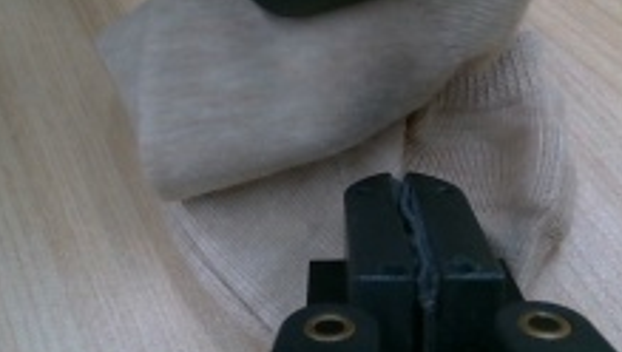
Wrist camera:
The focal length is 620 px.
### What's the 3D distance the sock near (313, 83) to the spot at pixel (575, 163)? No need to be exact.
6 centimetres.

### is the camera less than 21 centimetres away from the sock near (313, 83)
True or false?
True.

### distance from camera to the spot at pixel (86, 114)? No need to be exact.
15 centimetres.

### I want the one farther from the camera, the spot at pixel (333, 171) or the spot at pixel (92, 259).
The spot at pixel (92, 259).

